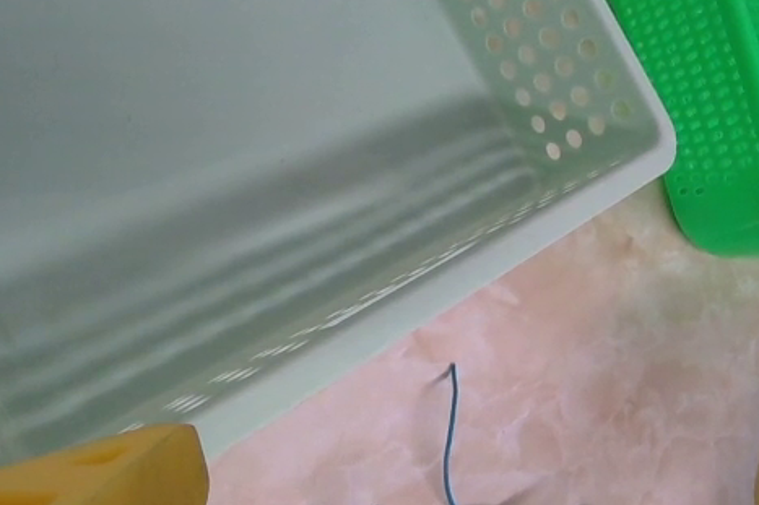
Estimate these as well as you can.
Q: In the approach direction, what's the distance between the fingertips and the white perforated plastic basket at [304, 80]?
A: 0.203 m
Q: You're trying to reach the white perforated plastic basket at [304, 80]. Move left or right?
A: left
